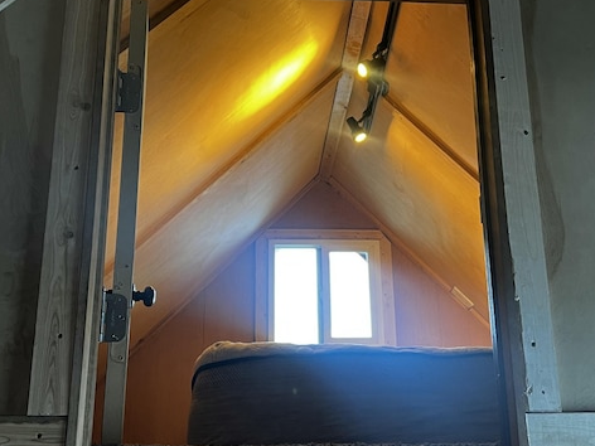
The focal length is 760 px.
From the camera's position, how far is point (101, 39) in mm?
1611

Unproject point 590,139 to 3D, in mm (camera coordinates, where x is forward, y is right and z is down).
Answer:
(1587, 619, -177)

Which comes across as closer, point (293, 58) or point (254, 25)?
point (254, 25)

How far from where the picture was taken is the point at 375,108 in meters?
3.72

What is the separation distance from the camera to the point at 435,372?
191 cm

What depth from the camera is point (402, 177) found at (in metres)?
4.08

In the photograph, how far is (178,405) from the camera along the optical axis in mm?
4599

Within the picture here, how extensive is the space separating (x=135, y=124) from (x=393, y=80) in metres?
1.90

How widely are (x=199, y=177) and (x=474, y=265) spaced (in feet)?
5.28

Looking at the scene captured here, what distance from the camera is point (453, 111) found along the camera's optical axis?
117 inches

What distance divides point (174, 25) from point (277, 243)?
291 cm

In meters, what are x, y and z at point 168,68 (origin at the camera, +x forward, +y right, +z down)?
(2.42, -0.41, -0.49)

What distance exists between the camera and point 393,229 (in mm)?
4984

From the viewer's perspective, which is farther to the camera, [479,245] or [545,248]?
[479,245]

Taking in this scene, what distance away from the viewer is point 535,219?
4.93ft

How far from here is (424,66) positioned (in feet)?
9.72

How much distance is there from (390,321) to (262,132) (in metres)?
1.77

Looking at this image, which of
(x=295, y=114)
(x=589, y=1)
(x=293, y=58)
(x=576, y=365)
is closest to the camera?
(x=576, y=365)

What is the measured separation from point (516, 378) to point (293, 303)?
357 centimetres

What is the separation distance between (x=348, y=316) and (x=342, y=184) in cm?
90

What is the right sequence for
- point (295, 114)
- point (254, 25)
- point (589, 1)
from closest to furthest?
point (589, 1) → point (254, 25) → point (295, 114)

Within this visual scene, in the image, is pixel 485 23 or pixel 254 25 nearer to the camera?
pixel 485 23

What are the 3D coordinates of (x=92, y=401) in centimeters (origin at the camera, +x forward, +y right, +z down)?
(142, -38, 33)
